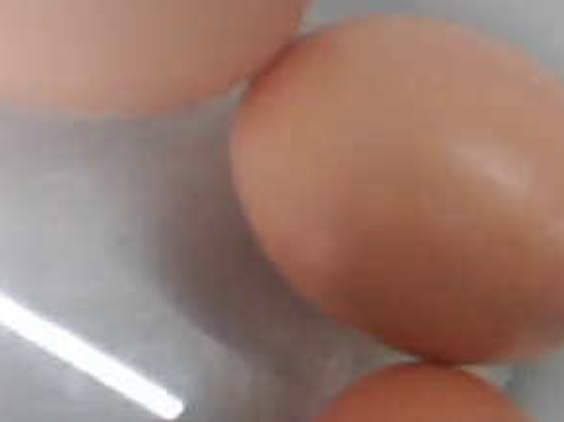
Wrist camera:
Q1. How far is the spot at (272,235) from where the picture was taken? Give it in centimeters. Number only.
A1. 12.1

Q2. Do you think the spot at (535,210) or the spot at (229,231) is closer to the camera?
A2. spot at (535,210)

Q3. Compute the depth of the spot at (254,157) in camera coordinates. Give it in centimeters. Number only.
A3. 12.0

Q4. Report the point-to-point distance between the spot at (254,157) and the spot at (229,231). Give it in centimeters. Number only.
A4. 2.7

Q5. Of the spot at (177,90) and the spot at (169,386), which one is farther from the camera?
A5. spot at (169,386)

Q6. Tell me the distance between the spot at (169,386) and the spot at (260,171). Give it in centimeters. Number only.
A6. 3.8

Q7. The spot at (177,90) to the spot at (535,210), how far? Give it in centimeters. Number only.
A7. 4.5

Q8. Could you estimate how far the spot at (260,171) is from the camera? Give it in centimeters. Number only.
A8. 11.9

